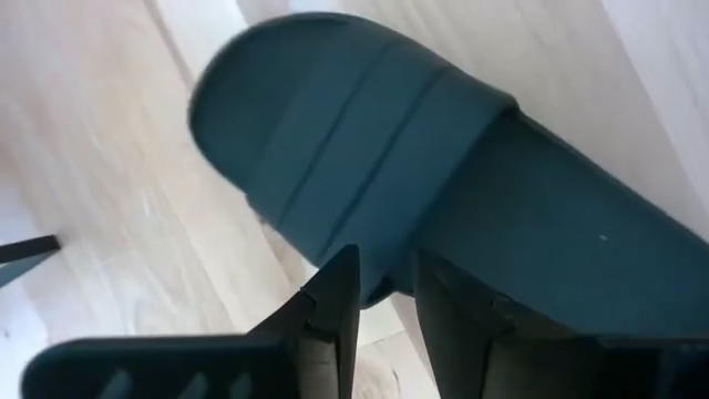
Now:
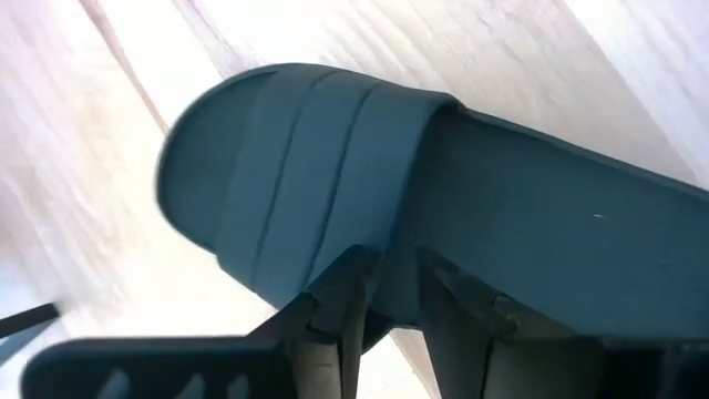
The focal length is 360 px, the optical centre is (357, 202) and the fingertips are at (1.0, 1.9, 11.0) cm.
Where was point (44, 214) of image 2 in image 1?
[51, 147]
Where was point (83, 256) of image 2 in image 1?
[89, 193]
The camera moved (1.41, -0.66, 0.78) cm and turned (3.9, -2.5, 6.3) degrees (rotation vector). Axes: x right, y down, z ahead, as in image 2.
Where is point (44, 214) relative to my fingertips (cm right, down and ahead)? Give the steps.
Same point in image 1: (51, 147)
Lens distortion: small
Corrected for the turn = (51, 147) rotated by (-3.9, 2.5, -6.3) degrees = (76, 205)
Disparity in x = 76 - 44 = 32 px
Pixels from centre = 76 - 357 = -281 px
Depth = (focal length × move right - pixels from centre × move ahead) / disparity = (360 × 1.41 - (-281) × 0.78) / 32 = (507.6 - (-219.18)) / 32 = 726.78 / 32 = 22.7 cm
Right of the camera ≈ -20.0 cm
Down from the camera ≈ 0.8 cm
From the fingertips = (right, down, depth) - fingertips = (-20.0, 0.8, 22.7) - (1.0, 1.9, 11.0) = (-21.0, -1.1, 11.7) cm
If I closed now, would that point be between the fingertips? no
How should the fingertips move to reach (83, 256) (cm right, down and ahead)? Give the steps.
Same point in image 1: (89, 193)
Lens distortion: small
Corrected for the turn = (89, 193) rotated by (-3.9, 2.5, -6.3) degrees = (114, 245)
Disparity in x = 114 - 83 = 31 px
Pixels from centre = 114 - 357 = -243 px
Depth = (focal length × move right - pixels from centre × move ahead) / disparity = (360 × 1.41 - (-243) × 0.78) / 31 = (507.6 - (-189.54)) / 31 = 697.14 / 31 = 22.5 cm
Right of the camera ≈ -17.4 cm
Down from the camera ≈ 3.4 cm
From the fingertips = (right, down, depth) - fingertips = (-17.4, 3.4, 22.5) - (1.0, 1.9, 11.0) = (-18.4, 1.5, 11.5) cm
If I closed now, would that point be between the fingertips? no
